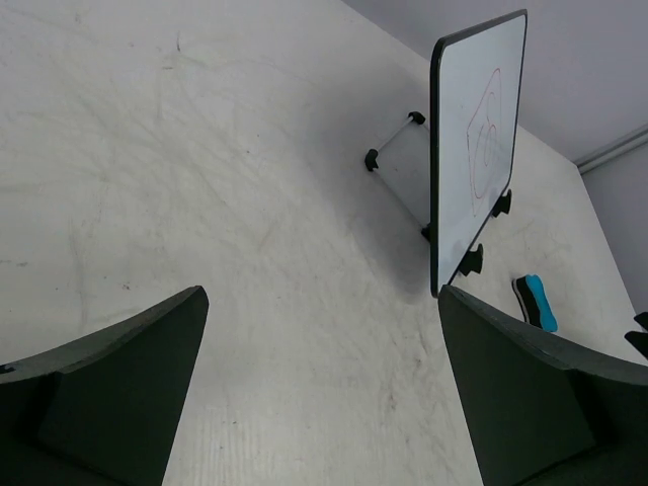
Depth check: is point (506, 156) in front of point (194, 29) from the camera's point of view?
no
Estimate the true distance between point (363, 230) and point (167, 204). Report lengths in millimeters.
177 millimetres
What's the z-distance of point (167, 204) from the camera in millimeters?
265 millimetres
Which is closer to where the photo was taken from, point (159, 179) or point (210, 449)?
point (210, 449)
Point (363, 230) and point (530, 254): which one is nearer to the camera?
point (363, 230)
